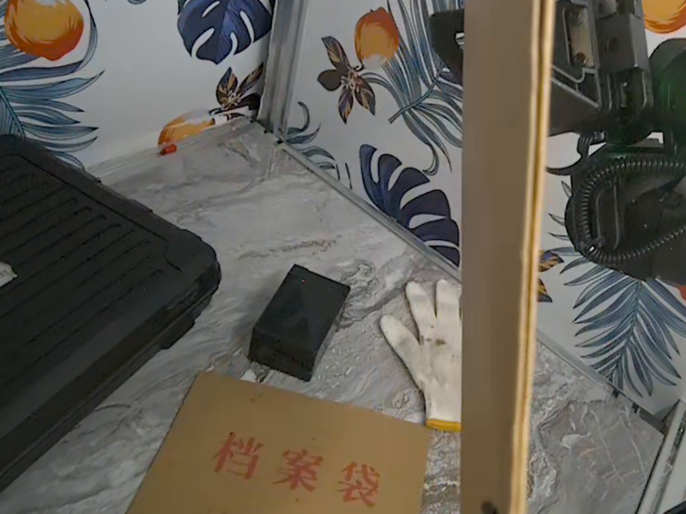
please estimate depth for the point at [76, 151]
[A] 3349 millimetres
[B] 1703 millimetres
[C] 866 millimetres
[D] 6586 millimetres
C

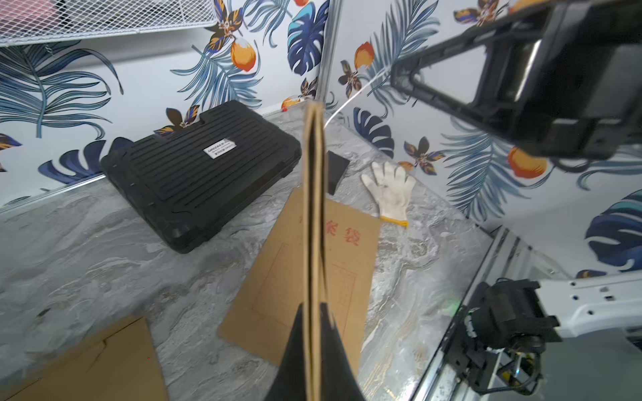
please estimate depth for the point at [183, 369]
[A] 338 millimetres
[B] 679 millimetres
A

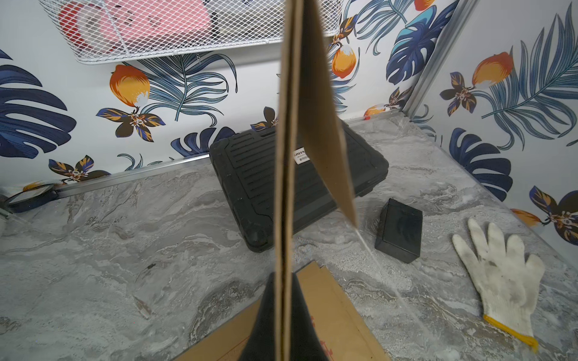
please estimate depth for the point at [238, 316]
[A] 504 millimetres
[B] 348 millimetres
B

